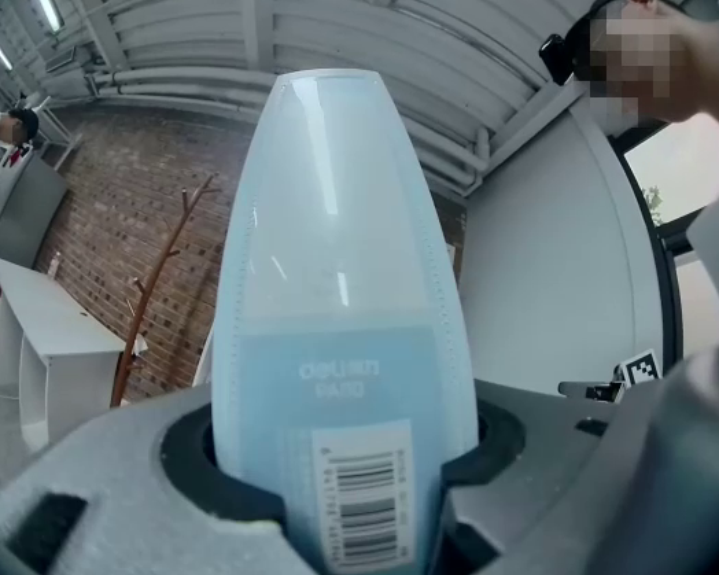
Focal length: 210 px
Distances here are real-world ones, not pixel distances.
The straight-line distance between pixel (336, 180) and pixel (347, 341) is 3 in.
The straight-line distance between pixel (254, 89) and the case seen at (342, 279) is 73 in.
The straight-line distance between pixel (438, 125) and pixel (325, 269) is 75 in.
